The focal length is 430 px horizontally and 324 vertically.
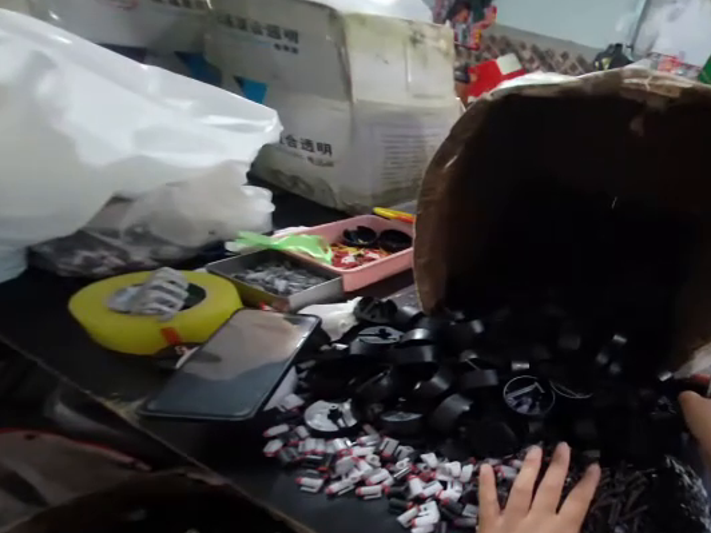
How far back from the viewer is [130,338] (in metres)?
0.53

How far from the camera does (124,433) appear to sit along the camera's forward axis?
71.8cm

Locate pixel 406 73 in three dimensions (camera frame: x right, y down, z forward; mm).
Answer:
(93, -389, 783)

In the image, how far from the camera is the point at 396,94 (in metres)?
0.80

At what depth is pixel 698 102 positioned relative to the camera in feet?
0.96

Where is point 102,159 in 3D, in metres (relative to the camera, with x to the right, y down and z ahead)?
(-0.202, -0.118, 0.564)

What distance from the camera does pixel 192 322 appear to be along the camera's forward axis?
1.701ft

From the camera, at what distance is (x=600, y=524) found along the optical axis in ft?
0.88

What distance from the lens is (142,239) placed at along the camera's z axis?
2.324 ft

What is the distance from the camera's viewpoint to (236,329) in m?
0.79

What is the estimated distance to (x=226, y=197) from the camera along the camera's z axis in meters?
0.69
